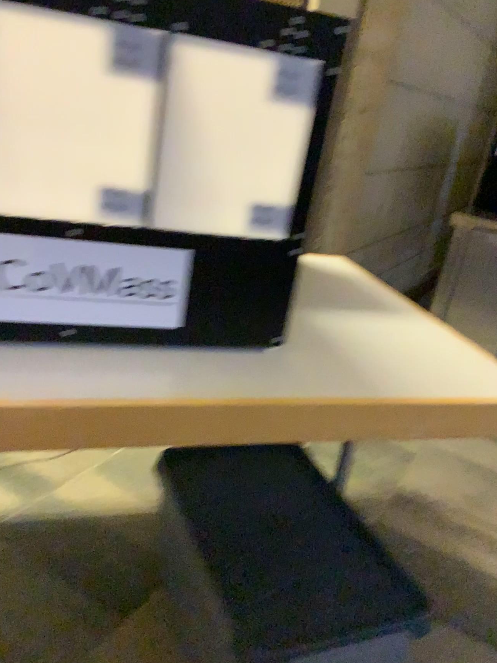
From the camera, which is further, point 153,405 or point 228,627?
point 228,627

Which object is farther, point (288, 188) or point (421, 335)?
point (421, 335)

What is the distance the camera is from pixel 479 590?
65.9 inches

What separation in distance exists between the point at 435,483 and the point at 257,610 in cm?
127

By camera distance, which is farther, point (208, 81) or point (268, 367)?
point (268, 367)

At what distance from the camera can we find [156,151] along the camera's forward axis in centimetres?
87

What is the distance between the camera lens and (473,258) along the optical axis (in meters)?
2.80

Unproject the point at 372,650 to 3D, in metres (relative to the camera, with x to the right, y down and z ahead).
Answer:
(0.22, 0.56, 1.07)

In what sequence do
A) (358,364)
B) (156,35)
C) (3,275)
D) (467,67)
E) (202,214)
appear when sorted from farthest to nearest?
(467,67)
(358,364)
(202,214)
(3,275)
(156,35)

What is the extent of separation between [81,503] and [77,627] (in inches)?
16.2

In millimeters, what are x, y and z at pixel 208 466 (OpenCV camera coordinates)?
(-95, 315, 1433)

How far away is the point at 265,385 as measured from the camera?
93cm

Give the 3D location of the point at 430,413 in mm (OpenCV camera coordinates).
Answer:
(293, 133, 989)

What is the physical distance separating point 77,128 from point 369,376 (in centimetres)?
60

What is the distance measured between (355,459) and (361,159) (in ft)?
3.72

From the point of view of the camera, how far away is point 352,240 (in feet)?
8.69

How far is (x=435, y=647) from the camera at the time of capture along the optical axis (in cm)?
147

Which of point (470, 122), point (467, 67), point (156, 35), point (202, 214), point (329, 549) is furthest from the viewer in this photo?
point (470, 122)

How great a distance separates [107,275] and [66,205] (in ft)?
0.38

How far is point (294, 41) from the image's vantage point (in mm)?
848

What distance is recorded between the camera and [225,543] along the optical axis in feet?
3.91

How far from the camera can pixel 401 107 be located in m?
2.96

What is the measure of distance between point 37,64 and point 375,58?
63.4 inches
